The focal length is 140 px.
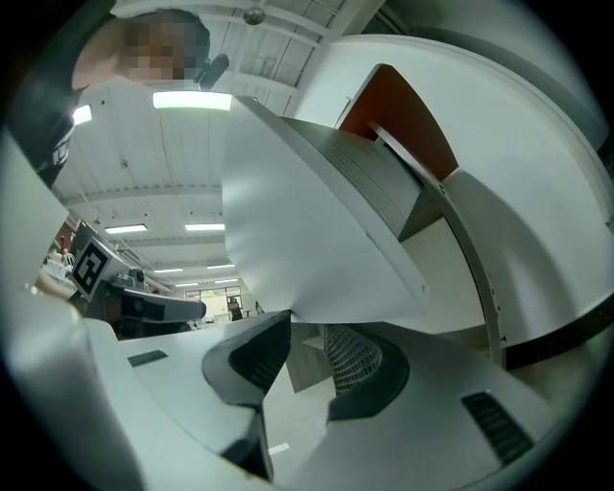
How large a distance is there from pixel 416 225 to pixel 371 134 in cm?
17.2

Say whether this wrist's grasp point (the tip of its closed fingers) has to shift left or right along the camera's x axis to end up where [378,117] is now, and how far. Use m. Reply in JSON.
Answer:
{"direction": "right", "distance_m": 0.118}

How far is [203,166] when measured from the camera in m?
1.991

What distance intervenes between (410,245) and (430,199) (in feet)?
0.193

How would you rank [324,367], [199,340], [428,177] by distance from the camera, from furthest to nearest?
[324,367], [428,177], [199,340]

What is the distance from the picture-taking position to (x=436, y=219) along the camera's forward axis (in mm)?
130

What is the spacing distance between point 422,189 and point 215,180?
3.087 meters

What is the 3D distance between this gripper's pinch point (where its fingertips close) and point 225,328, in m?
0.055

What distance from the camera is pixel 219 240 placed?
12.886 feet

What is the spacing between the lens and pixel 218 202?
2.823m

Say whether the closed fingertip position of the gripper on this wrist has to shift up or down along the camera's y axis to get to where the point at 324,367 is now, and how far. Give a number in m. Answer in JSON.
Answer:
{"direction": "down", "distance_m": 0.674}

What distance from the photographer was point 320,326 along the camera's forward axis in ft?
2.570

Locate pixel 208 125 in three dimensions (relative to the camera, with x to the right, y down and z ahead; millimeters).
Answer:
(-1379, -1629, 1442)

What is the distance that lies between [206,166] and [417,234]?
293.2cm

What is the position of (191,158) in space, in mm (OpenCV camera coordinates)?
(-1882, -1349, 1768)

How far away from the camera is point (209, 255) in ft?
15.119

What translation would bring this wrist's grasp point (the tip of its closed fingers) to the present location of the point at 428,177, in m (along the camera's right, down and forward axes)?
(0.144, -0.126, 0.021)

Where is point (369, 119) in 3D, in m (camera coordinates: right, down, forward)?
(0.096, -0.190, 0.174)

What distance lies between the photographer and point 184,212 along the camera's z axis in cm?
267.1

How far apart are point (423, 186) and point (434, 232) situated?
0.057 meters

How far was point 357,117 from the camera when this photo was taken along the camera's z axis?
170 millimetres

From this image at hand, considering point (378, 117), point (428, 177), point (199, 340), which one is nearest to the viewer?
point (199, 340)

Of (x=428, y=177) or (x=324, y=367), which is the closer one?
(x=428, y=177)

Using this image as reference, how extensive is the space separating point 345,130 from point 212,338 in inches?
10.99

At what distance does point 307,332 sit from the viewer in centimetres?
75.1

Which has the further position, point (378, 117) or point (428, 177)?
point (378, 117)

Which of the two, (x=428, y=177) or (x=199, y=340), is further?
(x=428, y=177)
